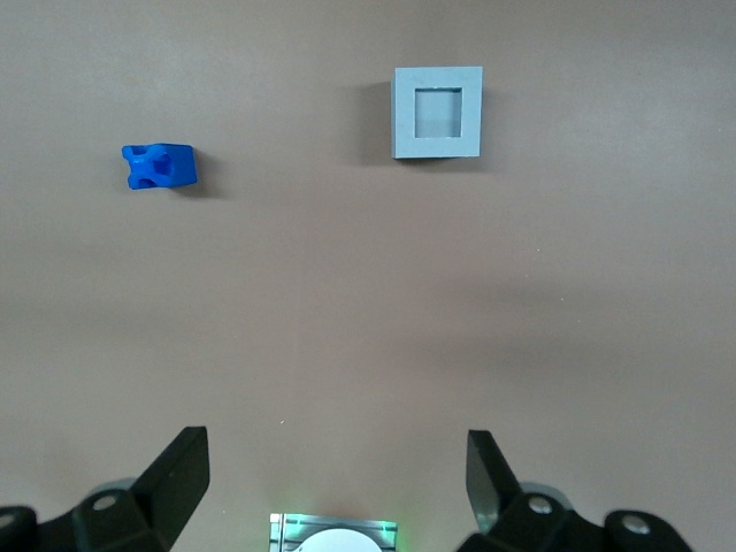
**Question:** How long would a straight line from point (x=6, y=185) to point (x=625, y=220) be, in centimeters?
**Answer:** 78.5

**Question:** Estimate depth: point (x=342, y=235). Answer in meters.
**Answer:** 0.571

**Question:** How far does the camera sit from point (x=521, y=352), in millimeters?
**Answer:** 619

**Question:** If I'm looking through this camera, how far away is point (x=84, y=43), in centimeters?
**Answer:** 50.5

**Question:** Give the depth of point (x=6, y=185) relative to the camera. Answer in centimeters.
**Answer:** 54.1

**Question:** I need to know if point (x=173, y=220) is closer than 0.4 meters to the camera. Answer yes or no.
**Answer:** No.

